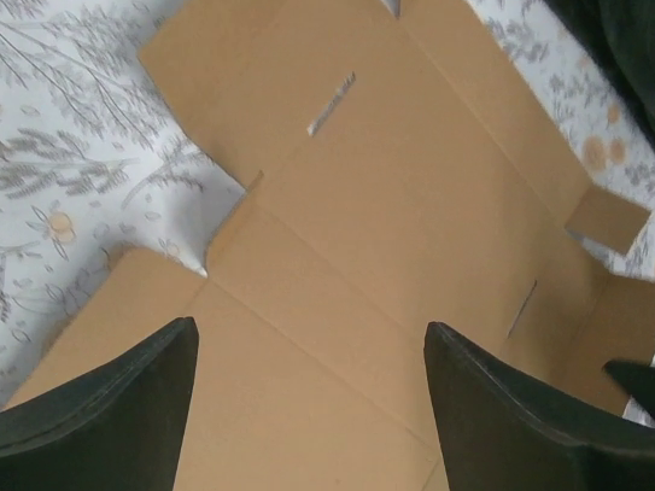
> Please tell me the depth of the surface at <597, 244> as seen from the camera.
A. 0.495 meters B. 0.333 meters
A
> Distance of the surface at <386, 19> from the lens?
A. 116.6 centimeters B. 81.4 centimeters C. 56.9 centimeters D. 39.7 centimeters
D
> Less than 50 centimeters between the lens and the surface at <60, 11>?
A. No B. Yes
B
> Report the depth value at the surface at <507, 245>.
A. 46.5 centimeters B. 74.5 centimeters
A
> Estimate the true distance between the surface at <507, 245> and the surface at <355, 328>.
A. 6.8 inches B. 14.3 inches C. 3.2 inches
A
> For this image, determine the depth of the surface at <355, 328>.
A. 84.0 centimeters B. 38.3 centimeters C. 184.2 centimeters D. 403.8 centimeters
B
